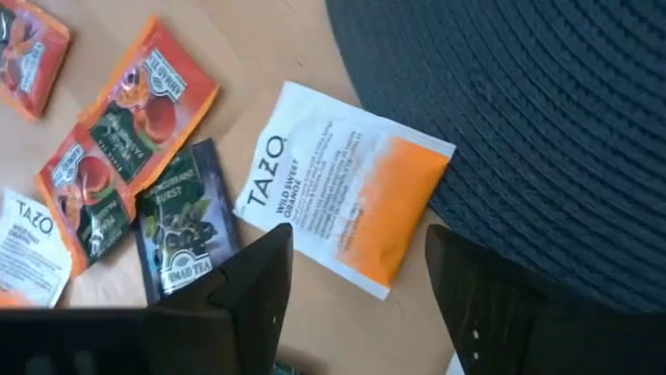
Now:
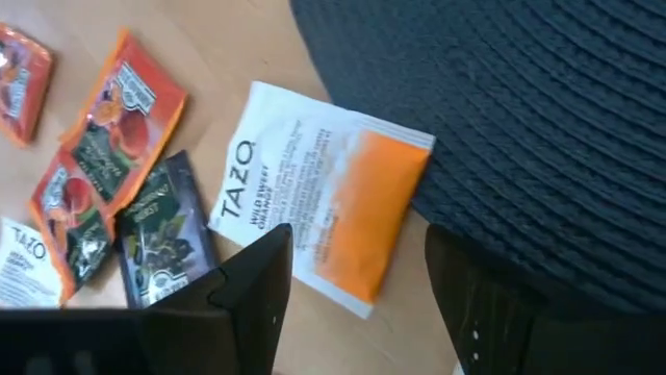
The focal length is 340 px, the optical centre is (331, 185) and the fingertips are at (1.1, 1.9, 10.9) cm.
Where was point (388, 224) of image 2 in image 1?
[408, 219]
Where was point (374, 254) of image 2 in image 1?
[394, 245]
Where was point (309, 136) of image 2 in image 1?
[340, 137]
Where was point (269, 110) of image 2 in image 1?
[301, 110]
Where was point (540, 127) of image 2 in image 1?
[542, 146]
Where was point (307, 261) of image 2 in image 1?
[331, 249]
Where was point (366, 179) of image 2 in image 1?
[391, 179]
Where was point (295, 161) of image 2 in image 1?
[325, 159]
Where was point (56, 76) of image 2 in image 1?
[73, 52]
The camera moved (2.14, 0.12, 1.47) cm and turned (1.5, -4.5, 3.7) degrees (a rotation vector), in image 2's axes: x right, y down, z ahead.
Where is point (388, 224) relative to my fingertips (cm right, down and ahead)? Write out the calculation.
Match in image 1: (408, 219)
Lens distortion: small
Without the rotation = (408, 219) rotated by (-1.5, 4.5, -3.7) degrees = (439, 223)
Disparity in x = 439 − 388 = 51 px
Pixels from centre = 439 − 331 = 108 px
Depth = (focal length × move right − pixels from centre × move ahead) / disparity = (340 × 2.14 − 108 × 1.47) / 51 = (727.6 − 158.76) / 51 = 568.84 / 51 = 11.2 cm
Right of the camera = (x − centre x) × depth / focal length = (388 − 331) × 11.2 / 340 = 1.9 cm
Down from the camera = (y − centre y) × depth / focal length = (224 − 185) × 11.2 / 340 = 1.3 cm
From the fingertips = (right, down, depth) − fingertips = (1.9, 1.3, 11.2) − (1.1, 1.9, 10.9) = (0.8, -0.6, 0.3) cm
Between the fingers? yes
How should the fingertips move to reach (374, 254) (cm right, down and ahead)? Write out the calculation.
Match in image 1: (394, 245)
Lens distortion: small
Without the rotation = (394, 245) rotated by (-1.5, 4.5, -3.7) degrees = (427, 250)
Disparity in x = 427 − 374 = 53 px
Pixels from centre = 427 − 331 = 96 px
Depth = (focal length × move right − pixels from centre × move ahead) / disparity = (340 × 2.14 − 96 × 1.47) / 53 = (727.6 − 141.12) / 53 = 586.48 / 53 = 11.1 cm
Right of the camera = (x − centre x) × depth / focal length = (374 − 331) × 11.1 / 340 = 1.4 cm
Down from the camera = (y − centre y) × depth / focal length = (254 − 185) × 11.1 / 340 = 2.3 cm
From the fingertips = (right, down, depth) − fingertips = (1.4, 2.3, 11.1) − (1.1, 1.9, 10.9) = (0.3, 0.4, 0.2) cm
Between the fingers? yes
